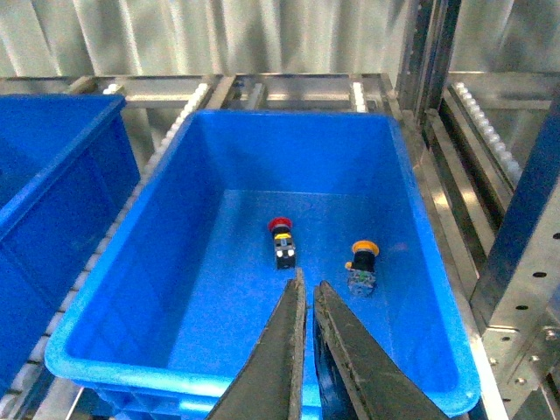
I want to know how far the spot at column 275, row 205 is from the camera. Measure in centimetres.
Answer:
67.1 centimeters
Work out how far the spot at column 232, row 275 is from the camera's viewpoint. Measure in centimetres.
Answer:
53.9 centimeters
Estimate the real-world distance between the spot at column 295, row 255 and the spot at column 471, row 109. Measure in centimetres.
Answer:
67.6 centimeters
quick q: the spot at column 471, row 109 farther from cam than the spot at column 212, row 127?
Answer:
yes
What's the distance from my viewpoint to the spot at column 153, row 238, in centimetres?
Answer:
43.0 centimeters
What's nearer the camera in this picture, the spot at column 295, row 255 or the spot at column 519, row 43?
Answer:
the spot at column 295, row 255
